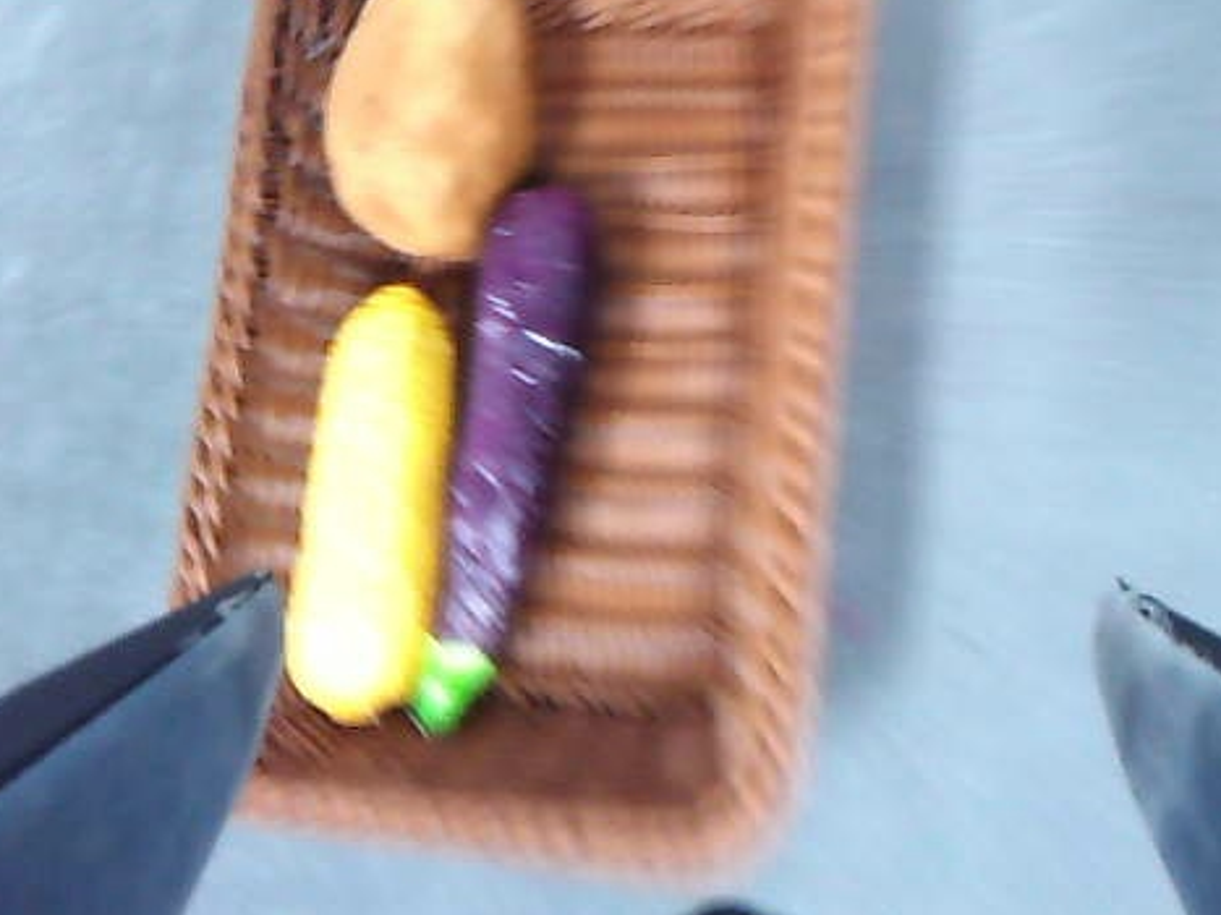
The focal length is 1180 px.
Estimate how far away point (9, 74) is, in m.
0.474
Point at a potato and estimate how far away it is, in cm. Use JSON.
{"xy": [427, 95], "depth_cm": 35.0}
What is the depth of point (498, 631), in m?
0.352
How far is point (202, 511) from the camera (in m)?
0.355
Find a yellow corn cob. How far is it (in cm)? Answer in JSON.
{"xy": [369, 545], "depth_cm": 34.9}
